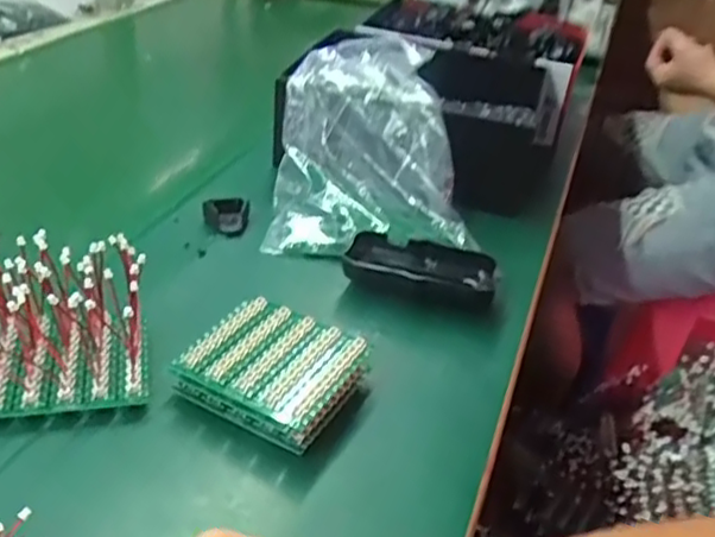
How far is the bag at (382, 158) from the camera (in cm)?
61.2
